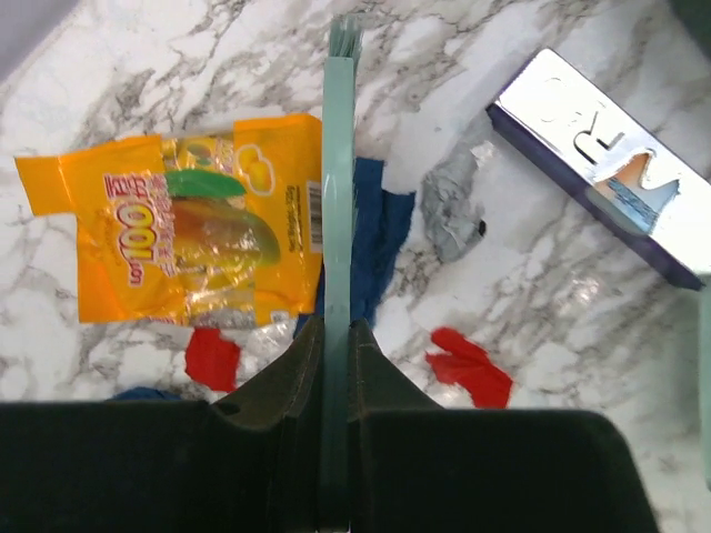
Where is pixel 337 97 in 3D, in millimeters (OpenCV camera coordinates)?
(-6, -52, 130)

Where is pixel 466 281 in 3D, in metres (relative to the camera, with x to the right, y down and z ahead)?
(0.082, 0.007, 0.333)

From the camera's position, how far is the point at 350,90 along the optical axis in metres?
0.13

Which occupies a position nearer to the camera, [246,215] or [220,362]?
[246,215]

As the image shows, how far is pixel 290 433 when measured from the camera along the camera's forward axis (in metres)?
0.05

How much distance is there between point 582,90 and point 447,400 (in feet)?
0.78

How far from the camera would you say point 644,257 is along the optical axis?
0.31m

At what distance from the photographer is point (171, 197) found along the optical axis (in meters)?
0.29

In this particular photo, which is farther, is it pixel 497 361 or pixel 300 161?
pixel 497 361

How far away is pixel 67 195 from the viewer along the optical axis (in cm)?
29.4

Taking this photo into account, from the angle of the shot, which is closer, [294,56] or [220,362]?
[294,56]

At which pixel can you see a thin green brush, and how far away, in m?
[339,167], 0.131 m

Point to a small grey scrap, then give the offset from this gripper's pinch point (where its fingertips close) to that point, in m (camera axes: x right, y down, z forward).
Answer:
(450, 211), offset (0.076, -0.064, 0.178)

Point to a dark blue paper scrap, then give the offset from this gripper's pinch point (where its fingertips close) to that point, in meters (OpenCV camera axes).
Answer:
(378, 239), offset (0.021, -0.043, 0.174)

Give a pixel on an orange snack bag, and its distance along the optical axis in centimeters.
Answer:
(189,233), 28.8 centimeters

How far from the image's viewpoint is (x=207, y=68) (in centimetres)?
33.6

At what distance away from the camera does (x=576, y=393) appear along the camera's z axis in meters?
0.33

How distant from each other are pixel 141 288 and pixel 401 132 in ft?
0.70

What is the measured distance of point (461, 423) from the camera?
0.111 ft

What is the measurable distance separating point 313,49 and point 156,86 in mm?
130

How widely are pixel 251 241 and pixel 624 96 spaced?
280mm
